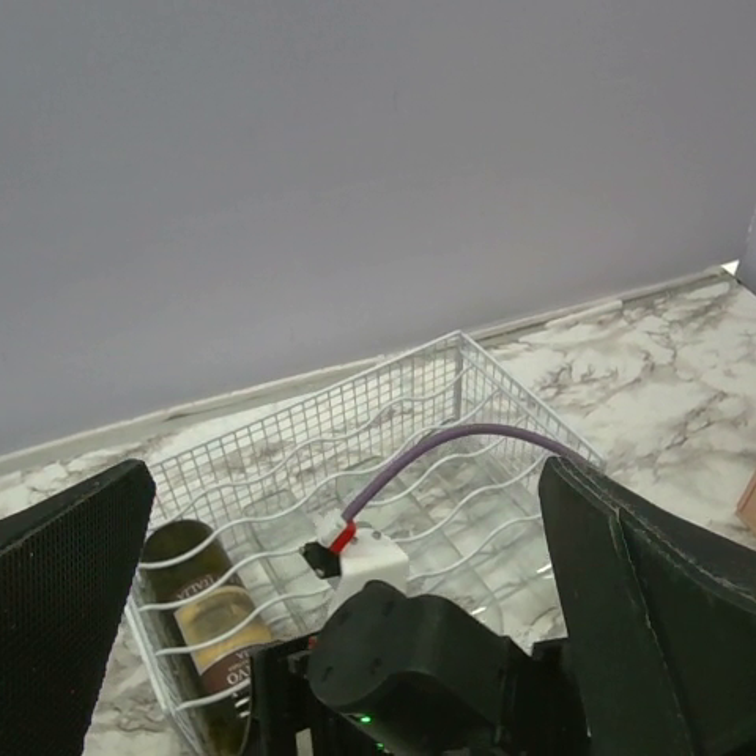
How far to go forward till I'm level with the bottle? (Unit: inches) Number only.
3.2
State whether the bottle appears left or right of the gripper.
left
